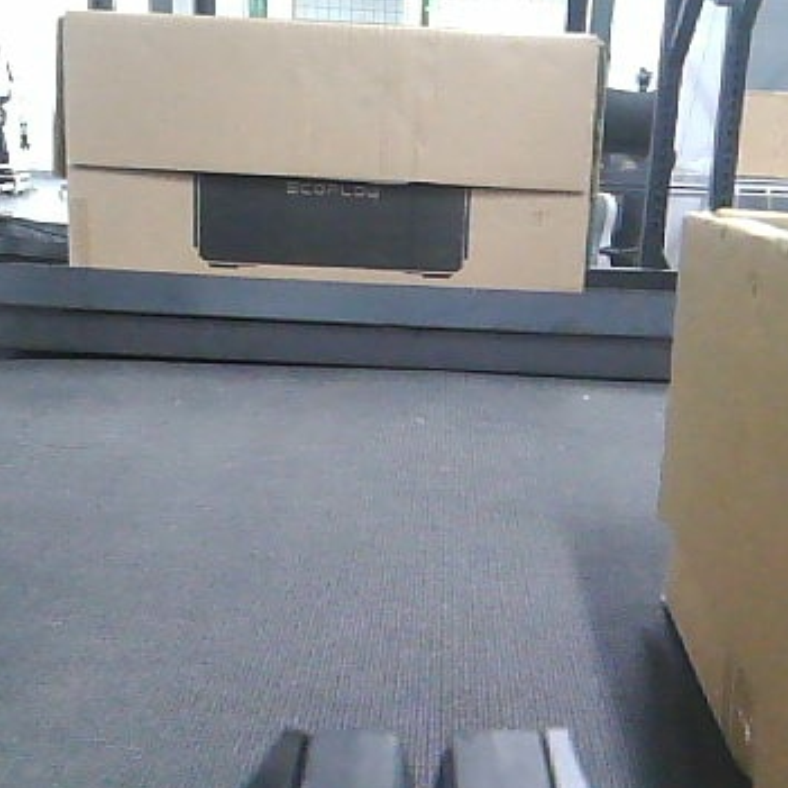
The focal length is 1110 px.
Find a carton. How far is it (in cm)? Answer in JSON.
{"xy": [261, 149], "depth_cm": 98.5}
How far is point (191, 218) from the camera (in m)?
1.008
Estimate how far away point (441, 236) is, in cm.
101.8
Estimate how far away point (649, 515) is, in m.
0.677
